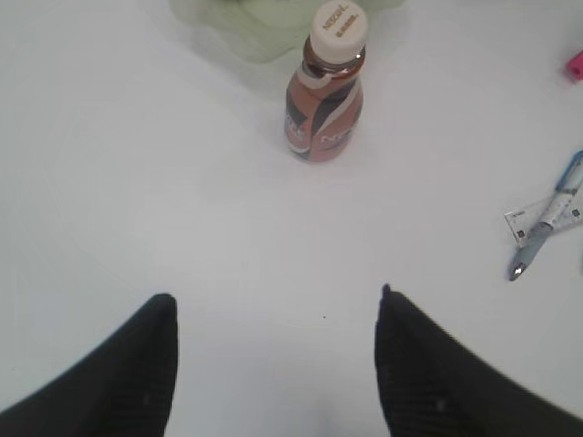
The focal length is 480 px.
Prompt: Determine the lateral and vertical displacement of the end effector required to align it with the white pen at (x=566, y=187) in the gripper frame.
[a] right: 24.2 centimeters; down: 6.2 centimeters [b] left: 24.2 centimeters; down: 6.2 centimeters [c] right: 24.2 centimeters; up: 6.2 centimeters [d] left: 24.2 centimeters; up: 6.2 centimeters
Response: a

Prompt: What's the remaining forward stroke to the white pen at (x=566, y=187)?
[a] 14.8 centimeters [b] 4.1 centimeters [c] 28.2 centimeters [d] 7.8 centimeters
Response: c

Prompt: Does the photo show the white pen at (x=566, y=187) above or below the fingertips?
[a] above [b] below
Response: a

